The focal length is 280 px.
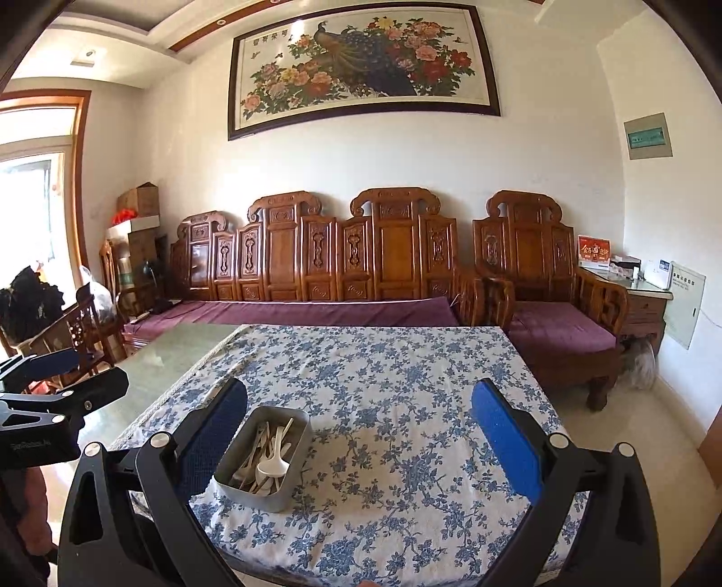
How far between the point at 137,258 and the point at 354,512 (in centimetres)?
220.7

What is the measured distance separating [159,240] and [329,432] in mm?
2238

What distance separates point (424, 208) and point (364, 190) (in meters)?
0.372

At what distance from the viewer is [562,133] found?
46.43 inches

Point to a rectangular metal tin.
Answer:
(253,490)

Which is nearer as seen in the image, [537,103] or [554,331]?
[554,331]

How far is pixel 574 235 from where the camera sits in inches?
53.49

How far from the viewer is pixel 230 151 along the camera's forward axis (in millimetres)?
1600

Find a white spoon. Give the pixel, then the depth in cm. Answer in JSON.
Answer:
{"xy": [272, 465], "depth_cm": 38.8}

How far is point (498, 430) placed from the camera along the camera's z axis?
0.289ft

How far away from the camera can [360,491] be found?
375mm

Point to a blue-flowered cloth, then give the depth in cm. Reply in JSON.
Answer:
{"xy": [397, 384], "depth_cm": 65.6}

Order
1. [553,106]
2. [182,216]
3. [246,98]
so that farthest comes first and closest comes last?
[182,216] > [246,98] > [553,106]

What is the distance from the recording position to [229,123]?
1516 millimetres

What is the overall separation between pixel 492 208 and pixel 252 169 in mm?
1553

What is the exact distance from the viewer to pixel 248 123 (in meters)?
1.504

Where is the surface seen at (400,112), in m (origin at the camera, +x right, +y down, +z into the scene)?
(0.247, -1.157, 1.369)

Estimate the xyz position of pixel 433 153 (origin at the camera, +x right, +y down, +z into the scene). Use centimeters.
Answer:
(43.6, -88.9, 142.6)

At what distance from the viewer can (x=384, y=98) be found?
1.338 m

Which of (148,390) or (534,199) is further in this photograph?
(534,199)
